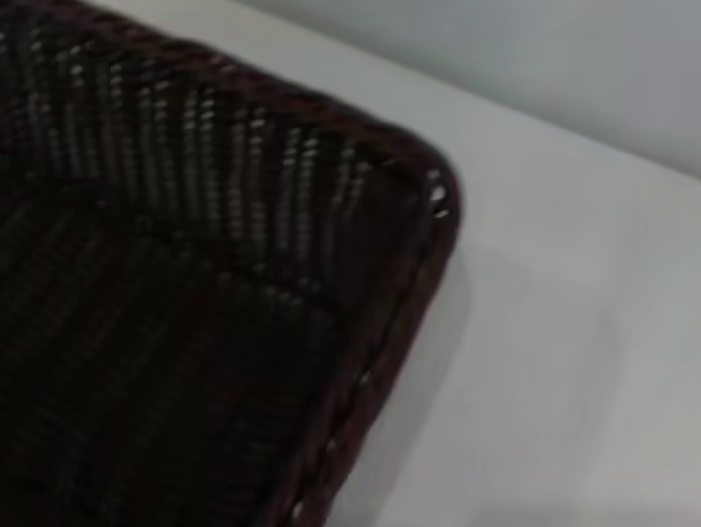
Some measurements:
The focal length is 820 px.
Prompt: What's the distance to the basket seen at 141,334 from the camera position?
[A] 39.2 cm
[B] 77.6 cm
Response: A

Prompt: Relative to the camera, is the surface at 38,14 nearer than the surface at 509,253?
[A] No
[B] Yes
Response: B

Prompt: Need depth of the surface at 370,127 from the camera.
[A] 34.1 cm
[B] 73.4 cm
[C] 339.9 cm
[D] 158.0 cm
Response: A

